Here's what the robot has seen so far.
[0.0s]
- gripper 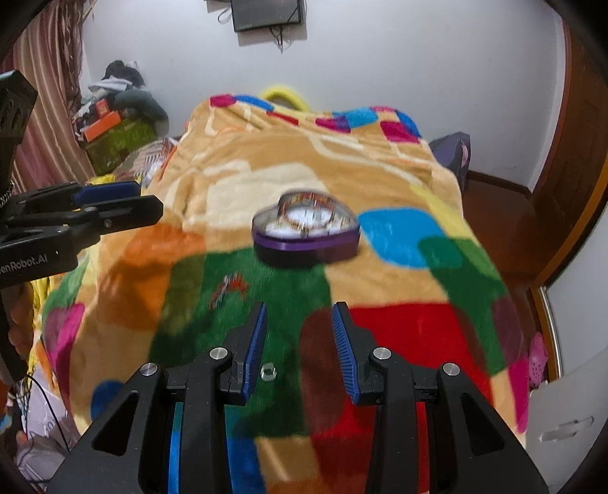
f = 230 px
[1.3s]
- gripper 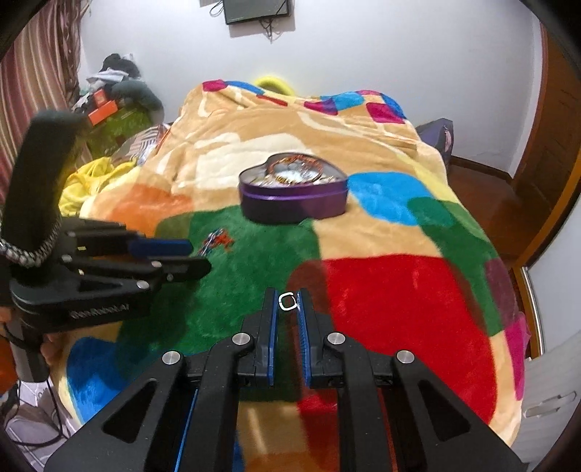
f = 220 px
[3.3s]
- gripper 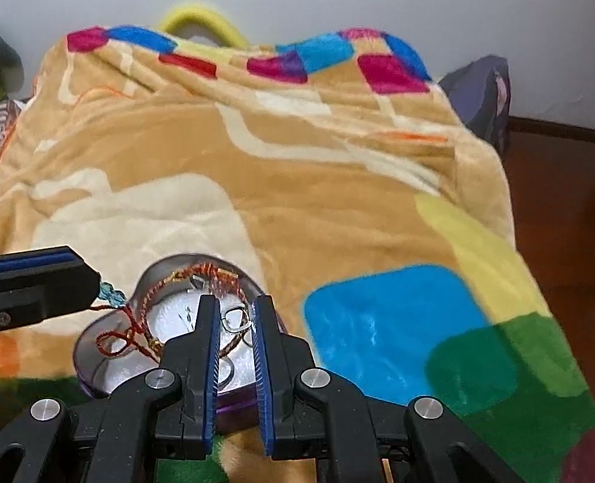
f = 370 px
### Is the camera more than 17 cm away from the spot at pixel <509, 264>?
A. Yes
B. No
A

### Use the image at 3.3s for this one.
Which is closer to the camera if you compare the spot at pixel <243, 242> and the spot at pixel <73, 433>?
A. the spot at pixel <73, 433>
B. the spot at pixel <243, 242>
A

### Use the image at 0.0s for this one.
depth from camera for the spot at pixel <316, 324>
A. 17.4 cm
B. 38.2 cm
A

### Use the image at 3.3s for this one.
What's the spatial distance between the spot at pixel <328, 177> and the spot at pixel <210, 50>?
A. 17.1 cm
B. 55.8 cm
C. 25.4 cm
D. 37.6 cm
B

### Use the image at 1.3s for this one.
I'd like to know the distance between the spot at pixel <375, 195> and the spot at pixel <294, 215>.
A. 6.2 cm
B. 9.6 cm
B

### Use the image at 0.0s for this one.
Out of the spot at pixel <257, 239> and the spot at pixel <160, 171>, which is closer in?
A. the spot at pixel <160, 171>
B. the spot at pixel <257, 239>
B

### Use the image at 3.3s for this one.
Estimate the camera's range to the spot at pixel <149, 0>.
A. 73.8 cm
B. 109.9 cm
B

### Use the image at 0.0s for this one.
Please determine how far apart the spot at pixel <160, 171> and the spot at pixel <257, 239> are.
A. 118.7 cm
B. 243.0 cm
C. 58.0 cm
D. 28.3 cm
C

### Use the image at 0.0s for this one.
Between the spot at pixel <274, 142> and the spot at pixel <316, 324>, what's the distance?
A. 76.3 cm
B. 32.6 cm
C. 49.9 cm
B

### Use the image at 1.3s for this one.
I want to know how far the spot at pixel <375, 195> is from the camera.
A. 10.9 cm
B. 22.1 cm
B

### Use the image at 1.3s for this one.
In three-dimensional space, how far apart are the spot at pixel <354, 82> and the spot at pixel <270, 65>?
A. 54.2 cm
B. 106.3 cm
A

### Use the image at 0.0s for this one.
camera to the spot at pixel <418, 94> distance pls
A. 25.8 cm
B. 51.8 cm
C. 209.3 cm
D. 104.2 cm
D

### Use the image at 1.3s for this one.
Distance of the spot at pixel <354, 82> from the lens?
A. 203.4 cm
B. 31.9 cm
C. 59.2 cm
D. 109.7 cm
D

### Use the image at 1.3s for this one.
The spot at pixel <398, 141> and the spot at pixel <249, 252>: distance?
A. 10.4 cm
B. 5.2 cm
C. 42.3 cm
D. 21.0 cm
C

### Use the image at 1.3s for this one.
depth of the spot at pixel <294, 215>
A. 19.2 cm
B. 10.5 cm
A

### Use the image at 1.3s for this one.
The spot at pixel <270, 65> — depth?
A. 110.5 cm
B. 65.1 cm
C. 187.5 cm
A

